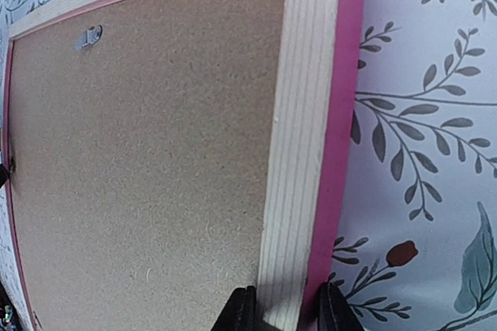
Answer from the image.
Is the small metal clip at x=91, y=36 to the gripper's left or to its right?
That's left.
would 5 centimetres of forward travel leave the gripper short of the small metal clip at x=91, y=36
yes
